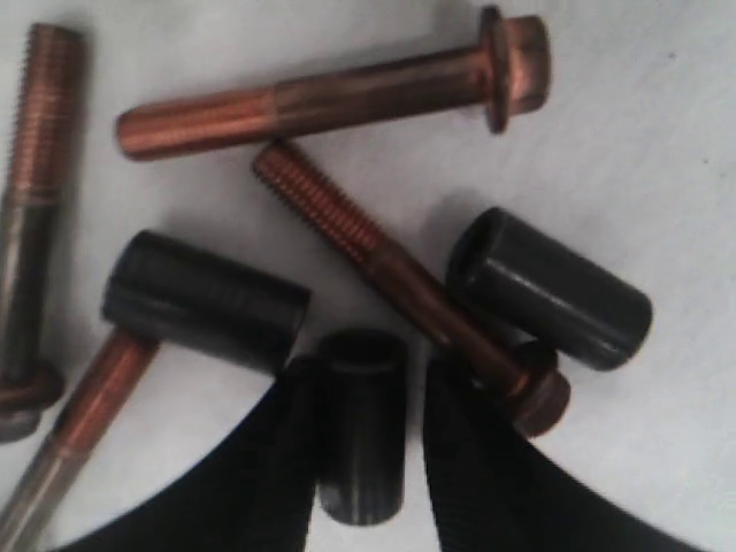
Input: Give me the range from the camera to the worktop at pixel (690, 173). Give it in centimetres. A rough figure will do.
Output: ~11 centimetres.
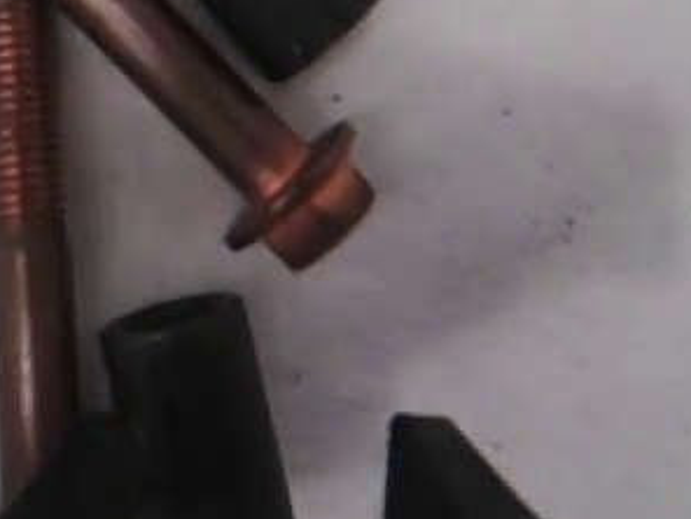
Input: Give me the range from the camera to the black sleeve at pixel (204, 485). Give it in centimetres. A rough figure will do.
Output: ~12 centimetres.
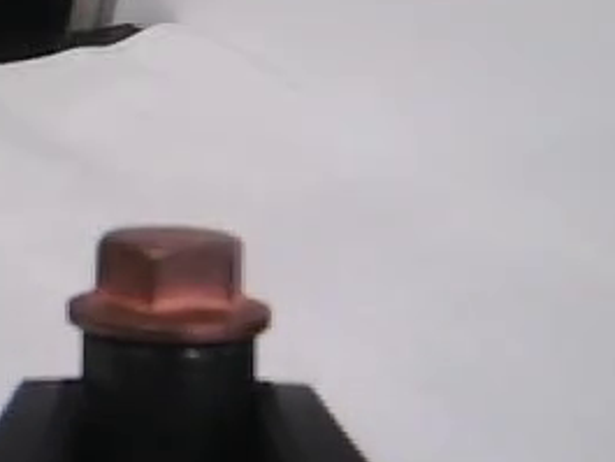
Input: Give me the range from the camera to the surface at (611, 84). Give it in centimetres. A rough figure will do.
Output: ~70 centimetres.
